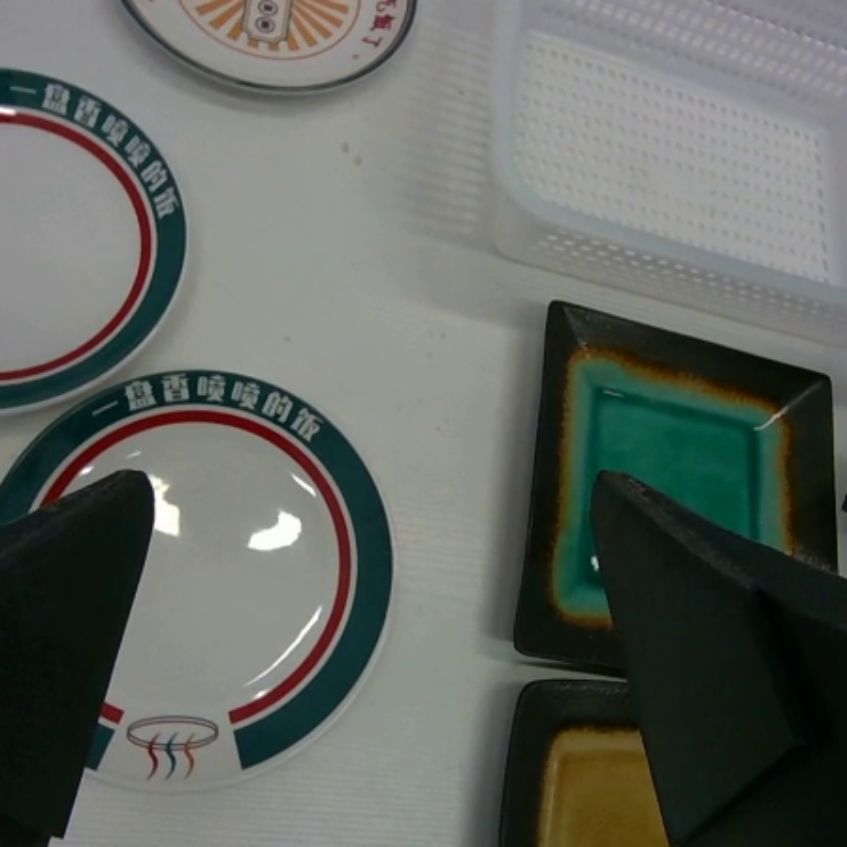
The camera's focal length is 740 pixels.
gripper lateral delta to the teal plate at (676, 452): right by 17.7 cm
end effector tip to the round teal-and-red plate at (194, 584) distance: 24.5 cm
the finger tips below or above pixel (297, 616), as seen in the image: above
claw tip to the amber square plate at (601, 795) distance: 31.4 cm
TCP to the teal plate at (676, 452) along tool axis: 18.0 cm
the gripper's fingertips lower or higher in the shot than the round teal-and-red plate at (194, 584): higher
